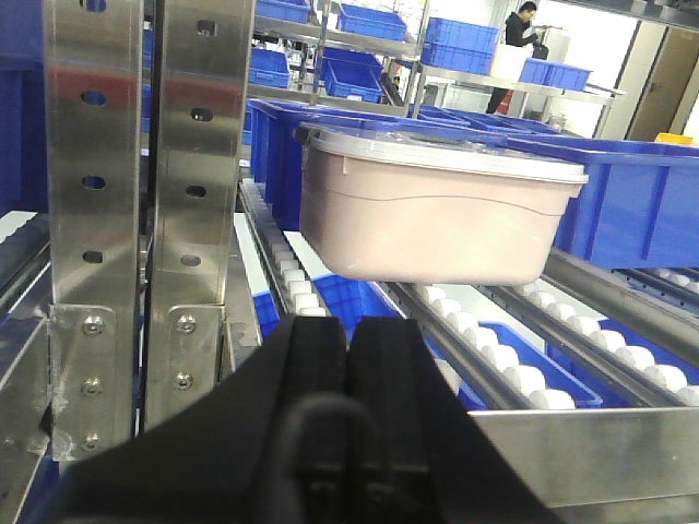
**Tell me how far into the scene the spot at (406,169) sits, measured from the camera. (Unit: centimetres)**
around 53.4 centimetres

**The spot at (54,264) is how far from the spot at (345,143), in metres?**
around 0.286 metres

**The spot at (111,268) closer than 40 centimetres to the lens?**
yes

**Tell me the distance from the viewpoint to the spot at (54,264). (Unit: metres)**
around 0.334 metres

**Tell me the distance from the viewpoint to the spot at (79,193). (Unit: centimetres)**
around 31.6 centimetres

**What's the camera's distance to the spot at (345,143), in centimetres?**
around 52.5 centimetres

